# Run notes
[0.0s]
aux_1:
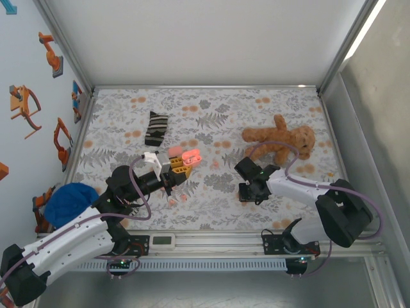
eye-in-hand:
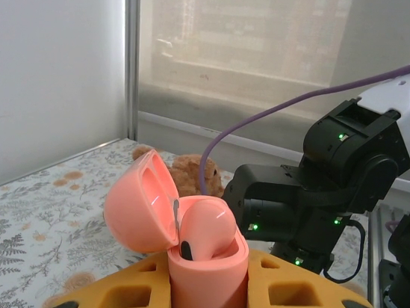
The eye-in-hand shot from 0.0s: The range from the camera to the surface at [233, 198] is 281mm.
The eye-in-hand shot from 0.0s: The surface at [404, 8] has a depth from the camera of 620mm.
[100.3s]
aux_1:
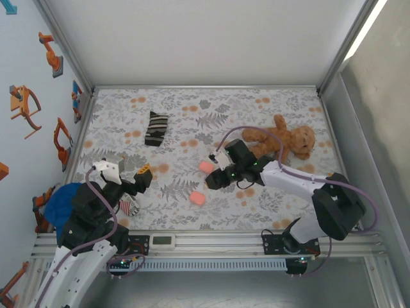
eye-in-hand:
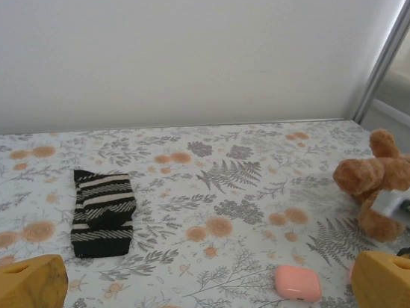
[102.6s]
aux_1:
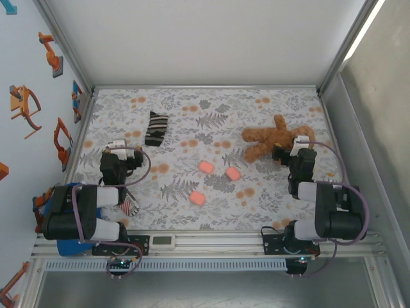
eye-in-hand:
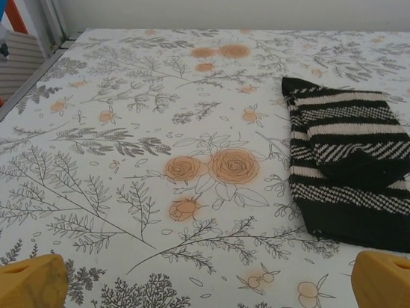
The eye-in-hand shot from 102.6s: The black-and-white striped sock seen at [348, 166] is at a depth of 218mm.
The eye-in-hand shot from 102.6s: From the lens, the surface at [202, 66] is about 353mm away.
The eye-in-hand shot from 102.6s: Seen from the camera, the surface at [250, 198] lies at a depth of 212mm.
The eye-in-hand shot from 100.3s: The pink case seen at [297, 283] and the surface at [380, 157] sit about 328mm from each other.
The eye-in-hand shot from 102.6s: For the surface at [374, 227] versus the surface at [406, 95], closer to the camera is the surface at [374, 227].
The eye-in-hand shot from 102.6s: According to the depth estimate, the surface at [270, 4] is 461mm from the camera.
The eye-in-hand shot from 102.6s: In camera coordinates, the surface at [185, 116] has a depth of 284mm.
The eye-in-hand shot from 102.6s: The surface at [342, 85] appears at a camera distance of 317mm.
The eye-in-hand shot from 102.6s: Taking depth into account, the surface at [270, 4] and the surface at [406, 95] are 257mm apart.
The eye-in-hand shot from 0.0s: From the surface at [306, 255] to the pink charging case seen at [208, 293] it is 260mm.
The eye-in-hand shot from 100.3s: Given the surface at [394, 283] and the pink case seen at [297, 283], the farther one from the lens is the pink case seen at [297, 283].
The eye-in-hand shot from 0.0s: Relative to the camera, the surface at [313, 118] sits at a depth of 765mm.
